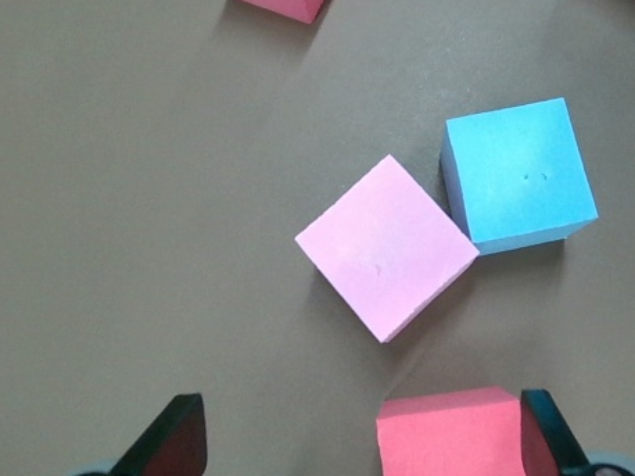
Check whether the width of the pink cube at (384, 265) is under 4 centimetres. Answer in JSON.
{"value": false}
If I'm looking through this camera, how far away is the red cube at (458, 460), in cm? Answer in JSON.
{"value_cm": 22.5}
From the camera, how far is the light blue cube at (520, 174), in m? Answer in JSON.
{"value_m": 0.249}
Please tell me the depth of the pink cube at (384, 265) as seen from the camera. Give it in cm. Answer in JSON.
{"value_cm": 24.2}
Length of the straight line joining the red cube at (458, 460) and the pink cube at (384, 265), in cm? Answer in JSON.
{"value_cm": 8.8}
